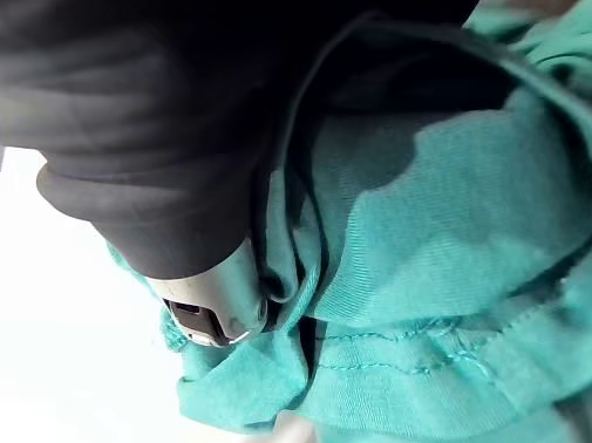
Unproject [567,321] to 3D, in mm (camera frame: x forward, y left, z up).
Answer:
(78, -57, -21)

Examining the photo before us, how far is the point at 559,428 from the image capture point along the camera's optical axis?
0.090 m

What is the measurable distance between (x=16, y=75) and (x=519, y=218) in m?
0.103

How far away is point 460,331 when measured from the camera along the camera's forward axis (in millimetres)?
85

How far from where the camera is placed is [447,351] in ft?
0.278

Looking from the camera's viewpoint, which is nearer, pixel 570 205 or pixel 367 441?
pixel 570 205

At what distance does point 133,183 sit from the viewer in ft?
0.251

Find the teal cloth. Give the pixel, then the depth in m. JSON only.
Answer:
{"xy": [435, 234], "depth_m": 0.077}

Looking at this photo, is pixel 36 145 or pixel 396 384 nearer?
pixel 36 145

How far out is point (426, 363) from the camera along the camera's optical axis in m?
0.086

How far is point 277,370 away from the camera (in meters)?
0.111

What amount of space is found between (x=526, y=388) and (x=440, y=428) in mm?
27

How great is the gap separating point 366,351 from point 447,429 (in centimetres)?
2.8

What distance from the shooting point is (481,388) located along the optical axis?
0.082 metres

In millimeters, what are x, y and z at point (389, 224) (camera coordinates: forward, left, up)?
(78, -20, -1)

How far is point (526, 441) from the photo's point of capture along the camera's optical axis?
9.2 centimetres

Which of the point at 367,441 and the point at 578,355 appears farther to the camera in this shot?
the point at 367,441

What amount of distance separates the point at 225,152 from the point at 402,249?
0.144ft
